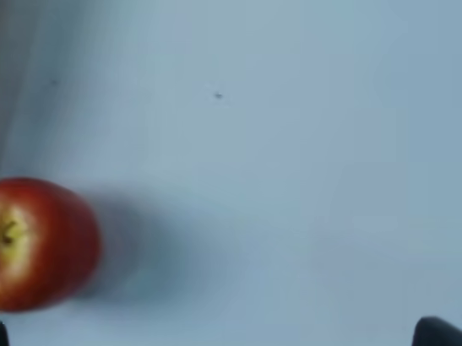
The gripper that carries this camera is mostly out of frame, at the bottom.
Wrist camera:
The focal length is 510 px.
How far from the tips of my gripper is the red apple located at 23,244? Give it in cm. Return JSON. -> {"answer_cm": 17.8}
